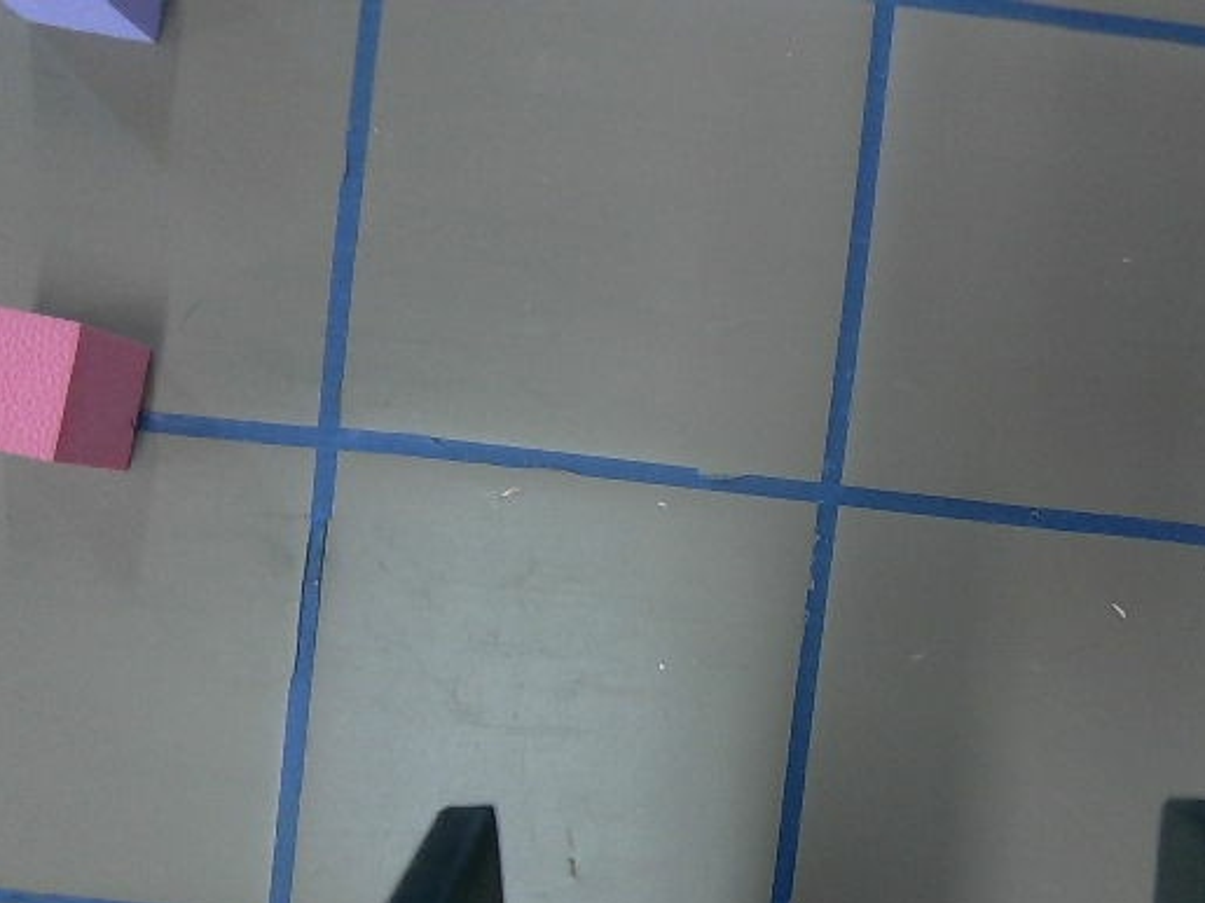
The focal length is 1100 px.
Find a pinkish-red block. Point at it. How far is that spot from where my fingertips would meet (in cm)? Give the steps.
Where the fingertips would meet: at (827, 824), depth: about 15.9 cm
Pinkish-red block: at (64, 384), depth: about 45.5 cm
Forward = object depth - fingertip depth = 45.5 - 15.9 = 29.6 cm
Right of the fingertips: about -29.7 cm
Down from the fingertips: about -11.1 cm
Distance = sqrt(forward^2 + right^2 + down^2) = sqrt(29.6^2 + (-29.7)^2 + (-11.1)^2) = 43.4 cm
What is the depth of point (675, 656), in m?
0.526
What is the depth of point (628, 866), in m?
0.529
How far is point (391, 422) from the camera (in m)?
0.517
